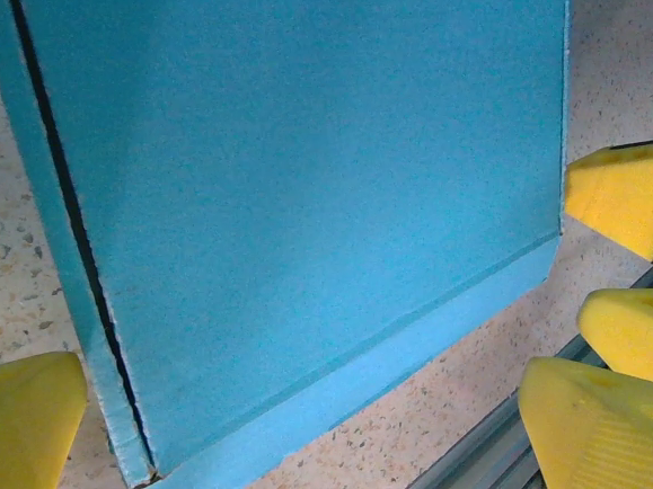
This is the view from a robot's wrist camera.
In the tool frame, what's the up-or-down component of the offset to the box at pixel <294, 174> from the tool axis? (Unit: m)
Answer:
Up: 0.031 meters
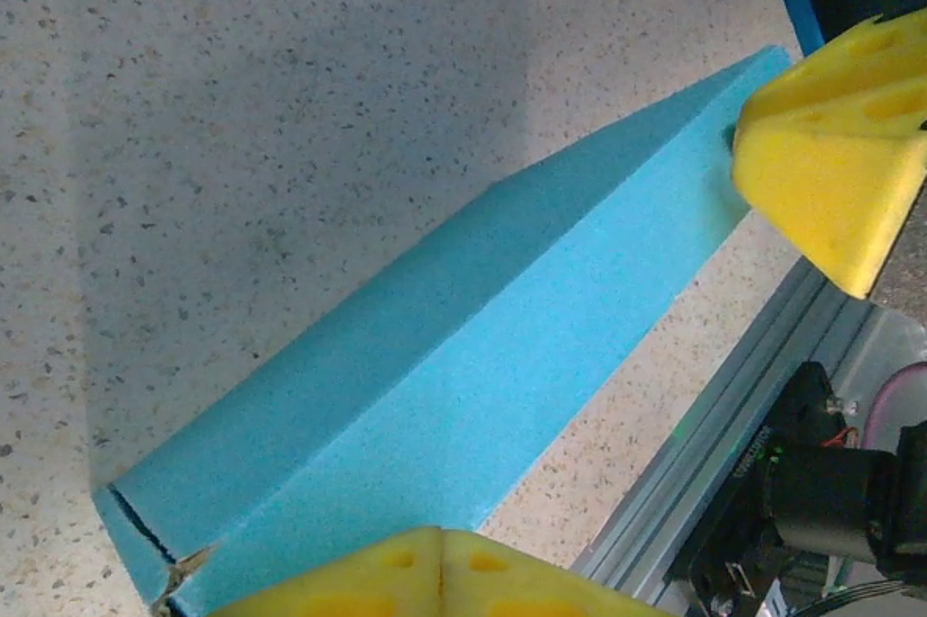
In the tool frame, what's the up-or-down component of the offset to the box at pixel <495, 340> from the tool axis? (Unit: m)
Answer:
Up: 0.025 meters
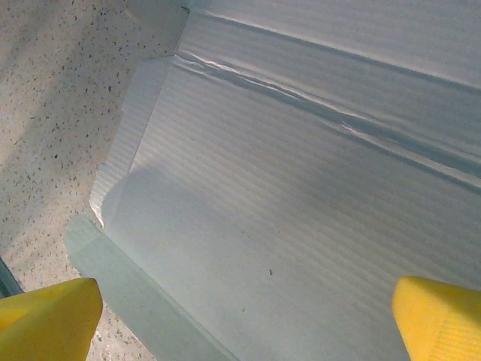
In the tool frame, what's the up-or-down component of the offset to the paper box at pixel <300, 187> from the tool axis? (Unit: m)
Answer:
Up: 0.009 meters
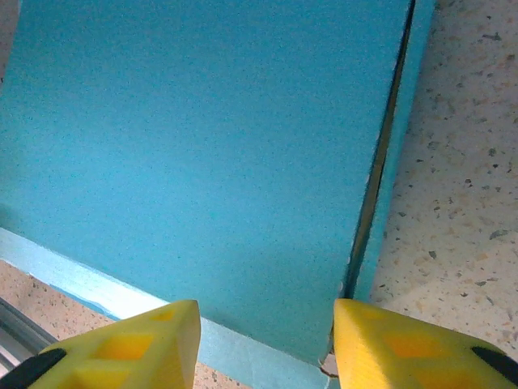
In the tool frame, what's the up-or-down component of the offset to the box at pixel <203, 138> from the tool axis? (Unit: m)
Answer:
Up: 0.039 meters
